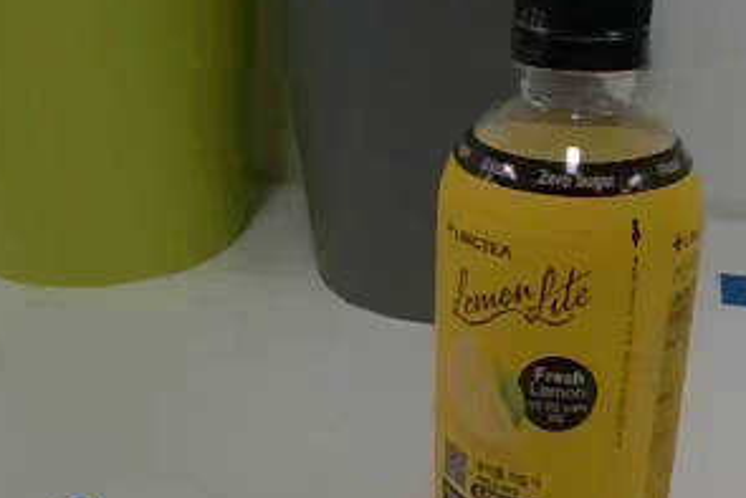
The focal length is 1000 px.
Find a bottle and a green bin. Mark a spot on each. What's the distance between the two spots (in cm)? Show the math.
Bottle: pixel (565, 243), depth ≈ 20.7 cm
Green bin: pixel (79, 54), depth ≈ 46.0 cm
Gap across the image ≈ 21.6 cm
Depth gap = 46.0 - 20.7 = 25.3 cm
Straight-line distance = sqrt(gap across the image^2 + depth gap^2) = sqrt(21.6^2 + 25.3^2) = 33.3 cm
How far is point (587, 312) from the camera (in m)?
0.212
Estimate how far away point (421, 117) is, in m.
0.440
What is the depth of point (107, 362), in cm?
44.8
